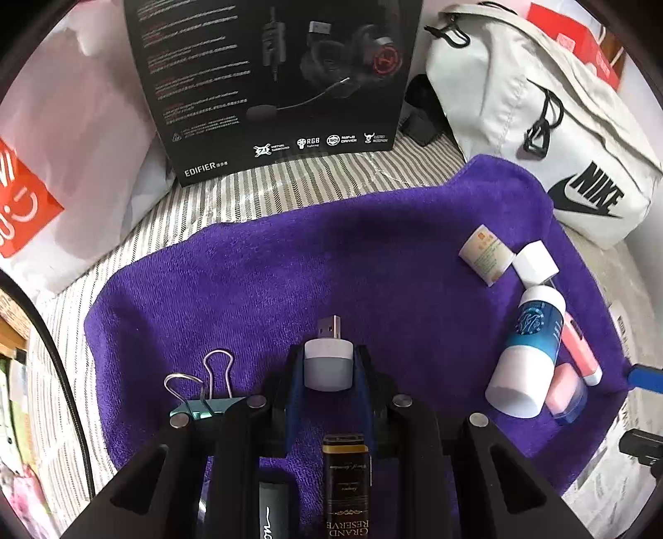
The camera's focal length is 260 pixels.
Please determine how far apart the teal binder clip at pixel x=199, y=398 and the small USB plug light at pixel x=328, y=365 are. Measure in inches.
Looks like 2.8 inches.

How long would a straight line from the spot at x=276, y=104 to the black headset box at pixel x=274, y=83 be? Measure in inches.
The distance is about 0.7 inches.

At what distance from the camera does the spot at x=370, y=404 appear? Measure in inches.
Looks like 3.1 inches.

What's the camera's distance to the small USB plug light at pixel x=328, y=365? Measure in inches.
Maybe 4.3 inches.

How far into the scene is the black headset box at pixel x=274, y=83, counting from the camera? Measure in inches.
Estimated at 5.5 inches.

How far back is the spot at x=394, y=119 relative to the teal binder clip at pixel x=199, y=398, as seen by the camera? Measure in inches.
It's 3.2 inches deeper.

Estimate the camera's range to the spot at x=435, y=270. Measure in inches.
The depth is 6.1 inches.

